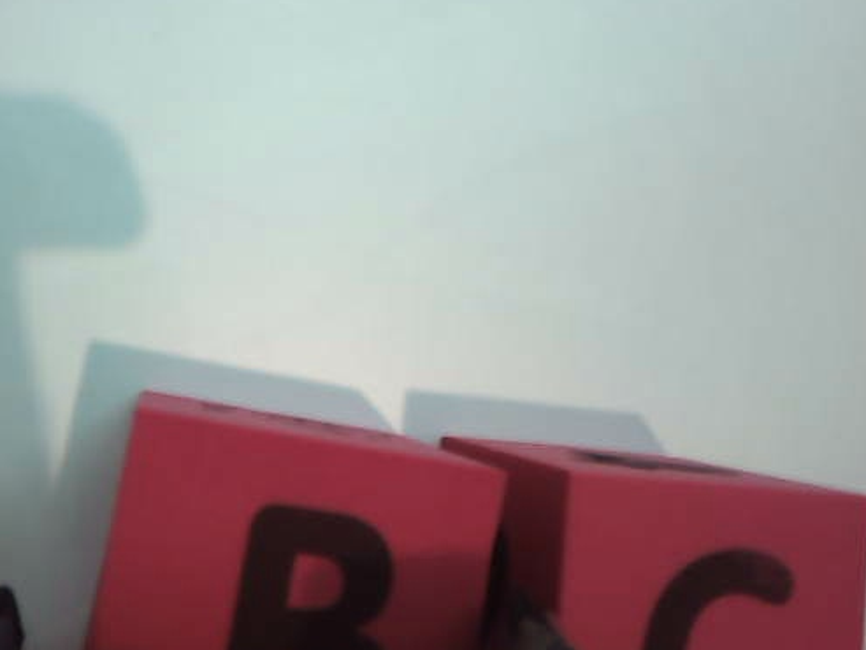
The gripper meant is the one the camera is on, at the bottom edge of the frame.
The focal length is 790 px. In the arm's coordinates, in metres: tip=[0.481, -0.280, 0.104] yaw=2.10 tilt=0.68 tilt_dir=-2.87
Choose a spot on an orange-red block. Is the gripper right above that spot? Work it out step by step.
Orange-red block: pixel (701, 587)
Spot straight below the gripper: (254, 610)
Gap right in the image ≈ 0.064 m
Gap up in the image ≈ 0.002 m
Image right, in the arm's axes = (cos(yaw), sin(yaw)) = (cos(2.10), sin(2.10)) = (-0.505, 0.863)
Image up, in the arm's axes = (-sin(yaw), cos(yaw)) = (-0.863, -0.505)
Move = gap right * image right + gap up * image up = 0.064 * (-0.505, 0.863) + 0.002 * (-0.863, -0.505) = (-0.034, 0.054) m
Goal = tip + move = (0.481, -0.280) + (-0.034, 0.054) = (0.447, -0.226) m
Length of the move = sqrt((-0.034)^2 + 0.054^2) = 0.064 m
Lined up (within 0.02 m)? 0.064 >= 0.02, so no
